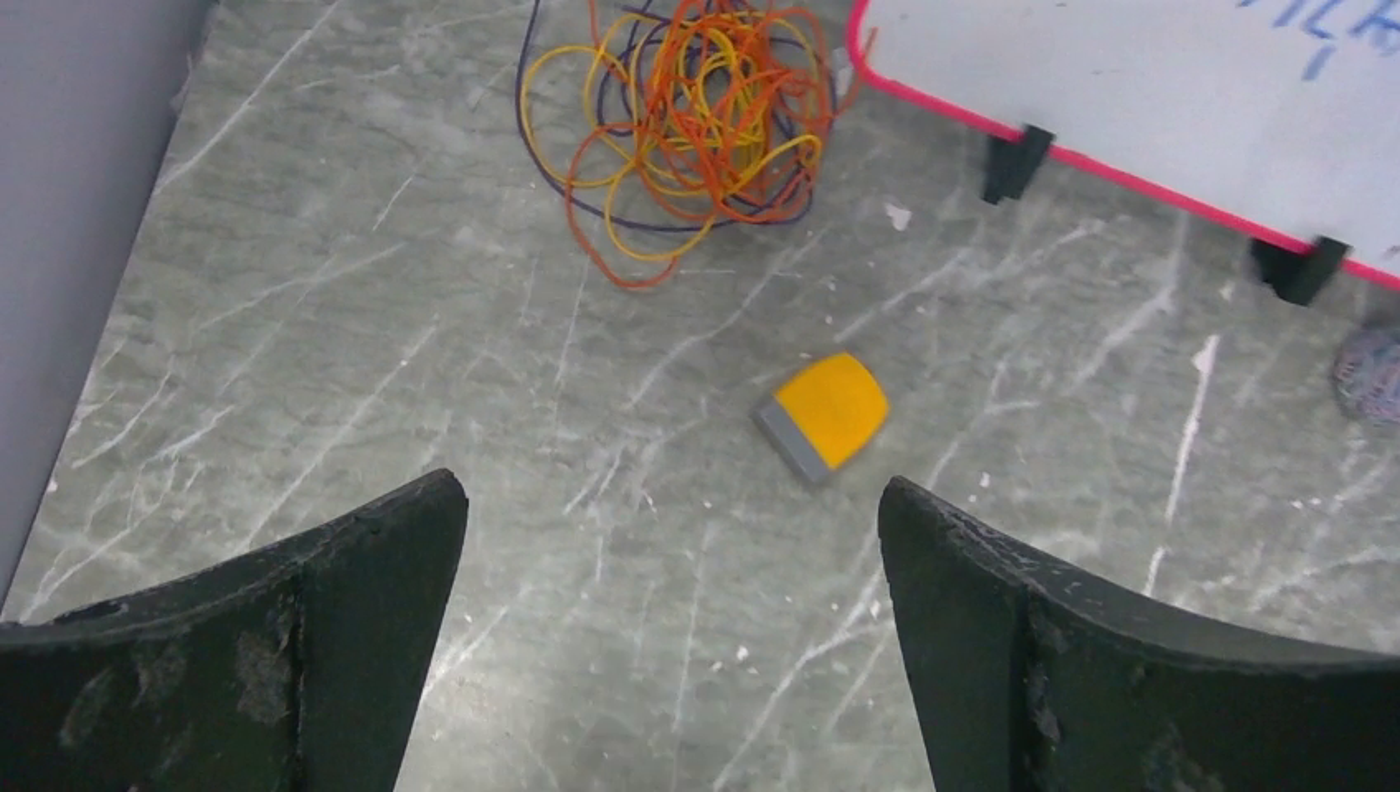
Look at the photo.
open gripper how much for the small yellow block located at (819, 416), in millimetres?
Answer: ~54 millimetres
